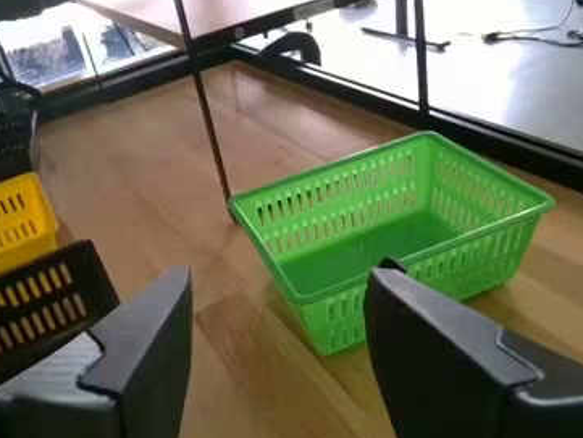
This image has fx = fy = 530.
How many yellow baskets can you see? There is one yellow basket, partly in view at the left edge.
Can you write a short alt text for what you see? Slotted plastic baskets sit on a wood-look floor beneath a table, with two dark gripper fingers in the foreground.
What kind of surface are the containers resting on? A brown wood-look floor
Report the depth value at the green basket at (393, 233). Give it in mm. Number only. 383
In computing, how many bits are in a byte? Eight bits
